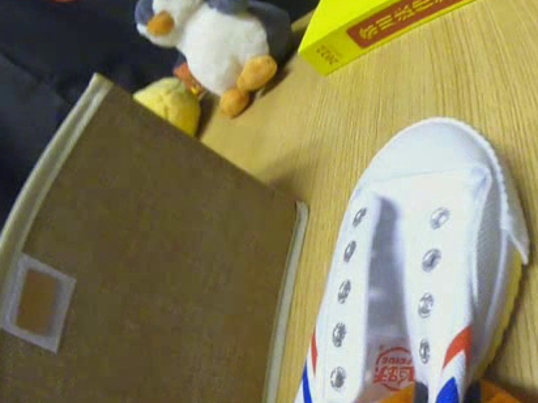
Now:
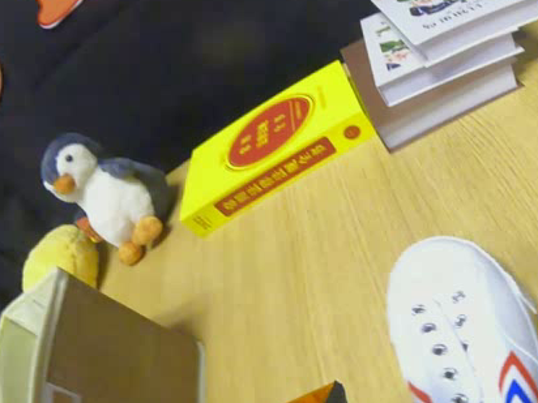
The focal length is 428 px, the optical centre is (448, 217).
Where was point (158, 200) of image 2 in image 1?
[276, 40]
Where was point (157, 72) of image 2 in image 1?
out of view
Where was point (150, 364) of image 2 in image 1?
[214, 232]
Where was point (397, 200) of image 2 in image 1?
out of view
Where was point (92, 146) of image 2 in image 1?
out of view
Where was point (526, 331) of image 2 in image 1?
out of view
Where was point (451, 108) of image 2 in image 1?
out of view
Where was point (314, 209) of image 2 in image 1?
[493, 37]
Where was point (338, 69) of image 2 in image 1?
out of view
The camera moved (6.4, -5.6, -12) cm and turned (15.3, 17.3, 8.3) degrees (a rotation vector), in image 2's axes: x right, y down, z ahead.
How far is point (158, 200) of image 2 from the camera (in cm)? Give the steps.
Same point in image 1: (276, 40)
Lens distortion: too large to triangulate
Depth ≈ 51.6 cm
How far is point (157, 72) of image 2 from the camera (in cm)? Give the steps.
Same point in image 1: out of view, so can't triangulate
Depth ≈ 58.0 cm
